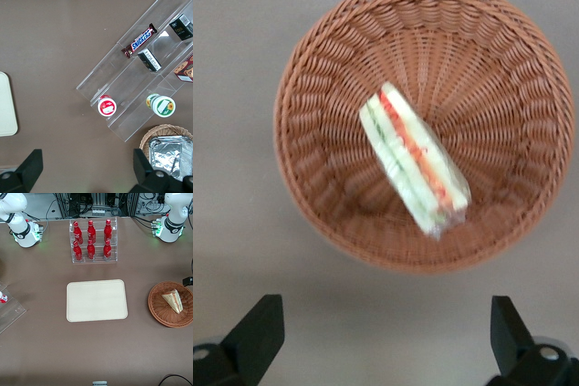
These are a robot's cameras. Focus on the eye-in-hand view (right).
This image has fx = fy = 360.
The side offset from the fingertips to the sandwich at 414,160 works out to 1.1 centimeters right.
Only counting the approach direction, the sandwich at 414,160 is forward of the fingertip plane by 15.7 centimeters.
